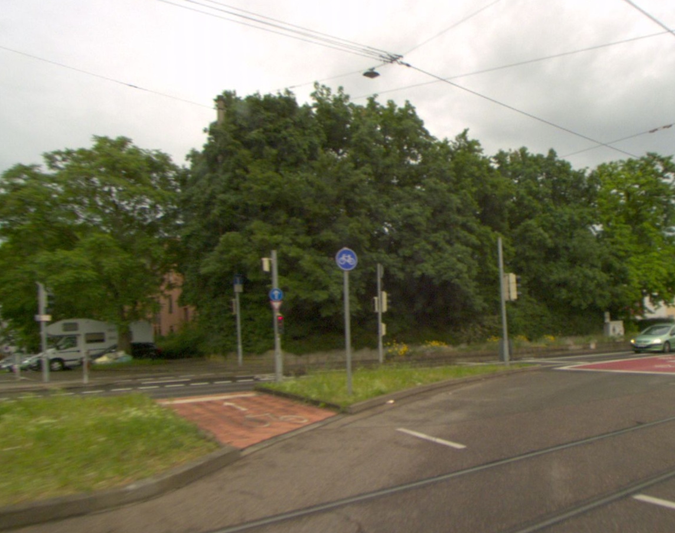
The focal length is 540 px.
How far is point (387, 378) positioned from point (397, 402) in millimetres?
1566

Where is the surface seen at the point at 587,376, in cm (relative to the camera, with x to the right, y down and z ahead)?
(671, 290, 1335)

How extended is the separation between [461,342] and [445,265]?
4006 millimetres

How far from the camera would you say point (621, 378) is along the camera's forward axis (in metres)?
12.7

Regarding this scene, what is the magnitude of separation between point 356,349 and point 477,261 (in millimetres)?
8868

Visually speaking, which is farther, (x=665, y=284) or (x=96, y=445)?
(x=665, y=284)

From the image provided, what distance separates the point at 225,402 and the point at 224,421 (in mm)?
2724

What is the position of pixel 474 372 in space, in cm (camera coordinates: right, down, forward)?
(383, 290, 1427)

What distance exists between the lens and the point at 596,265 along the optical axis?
3185cm

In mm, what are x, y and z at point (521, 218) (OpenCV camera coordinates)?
(11085, -2872, 31472)

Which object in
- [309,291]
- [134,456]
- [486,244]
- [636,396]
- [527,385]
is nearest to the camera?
[134,456]

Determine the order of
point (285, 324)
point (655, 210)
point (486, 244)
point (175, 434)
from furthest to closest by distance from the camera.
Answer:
point (655, 210), point (486, 244), point (285, 324), point (175, 434)

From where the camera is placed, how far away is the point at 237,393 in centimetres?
1416

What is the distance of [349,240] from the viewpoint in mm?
22345

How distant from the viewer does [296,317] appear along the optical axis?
24.5 m

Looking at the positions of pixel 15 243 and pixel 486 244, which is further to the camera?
pixel 15 243

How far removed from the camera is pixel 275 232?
74.9ft

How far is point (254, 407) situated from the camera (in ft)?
36.2

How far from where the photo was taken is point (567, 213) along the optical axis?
34432mm

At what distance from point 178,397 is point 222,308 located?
1139 centimetres

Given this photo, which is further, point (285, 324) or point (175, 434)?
point (285, 324)

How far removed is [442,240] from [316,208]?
631 cm

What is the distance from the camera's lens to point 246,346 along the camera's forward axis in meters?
24.7
